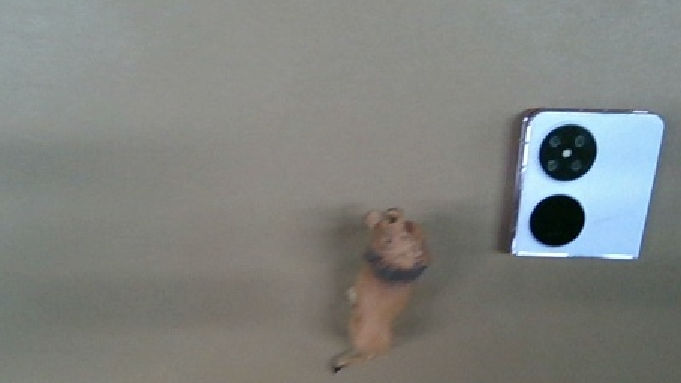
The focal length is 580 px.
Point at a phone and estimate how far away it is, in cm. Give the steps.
Pixel: (587, 166)
Edge pixels: (582, 256), (592, 111)
Size in the image = √((592 - 582)² + (256 - 111)²) = 145 px
Actual size ≈ 8.3 cm
Depth = focal length · actual size / size in the image = 580 · 8.3 / 145 = 33.2 cm
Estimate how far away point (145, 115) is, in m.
0.344
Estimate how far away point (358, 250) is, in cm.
36.0
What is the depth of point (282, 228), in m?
0.359
